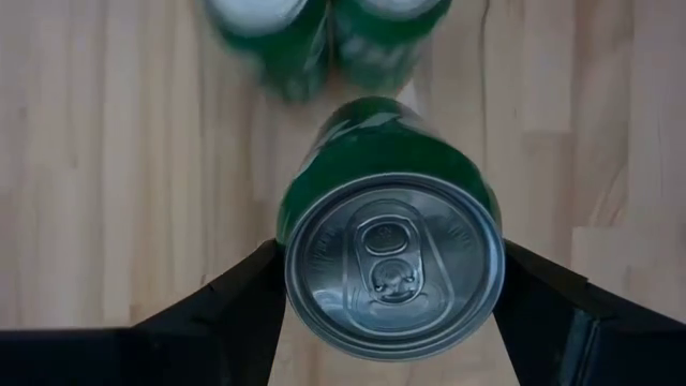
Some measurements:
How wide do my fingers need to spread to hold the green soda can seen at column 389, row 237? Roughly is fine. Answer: 62 mm
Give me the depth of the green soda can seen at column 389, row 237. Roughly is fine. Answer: 88 mm
